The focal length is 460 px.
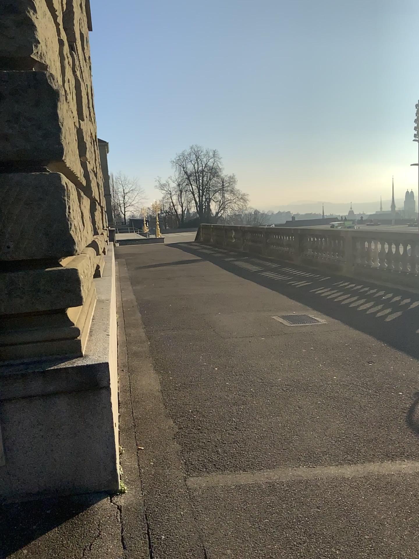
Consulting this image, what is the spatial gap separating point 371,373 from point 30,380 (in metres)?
2.98

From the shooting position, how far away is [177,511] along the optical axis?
7.65 feet

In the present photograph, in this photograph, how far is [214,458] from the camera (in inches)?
112

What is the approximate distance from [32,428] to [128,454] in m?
0.87

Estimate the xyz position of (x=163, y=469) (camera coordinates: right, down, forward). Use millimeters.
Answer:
(-267, 1168, 2758)

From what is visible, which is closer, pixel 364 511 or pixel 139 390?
pixel 364 511

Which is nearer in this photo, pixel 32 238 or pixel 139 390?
pixel 32 238

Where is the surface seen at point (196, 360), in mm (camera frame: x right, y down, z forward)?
(-119, 850, 4531)

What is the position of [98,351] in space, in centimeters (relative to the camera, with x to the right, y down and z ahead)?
(-63, 45, 266)

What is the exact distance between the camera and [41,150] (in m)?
2.38

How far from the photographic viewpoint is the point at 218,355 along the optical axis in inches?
183

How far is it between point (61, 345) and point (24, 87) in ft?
4.42

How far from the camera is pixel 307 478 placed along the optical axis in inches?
104

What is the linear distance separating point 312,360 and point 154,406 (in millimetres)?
1646

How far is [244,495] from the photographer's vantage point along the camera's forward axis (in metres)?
2.49

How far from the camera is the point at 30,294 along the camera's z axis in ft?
8.00

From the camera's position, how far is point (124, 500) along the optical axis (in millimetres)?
2471

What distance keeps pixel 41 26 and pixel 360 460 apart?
9.92 ft

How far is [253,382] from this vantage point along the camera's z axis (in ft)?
13.2

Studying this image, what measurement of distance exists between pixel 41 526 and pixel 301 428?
177 cm
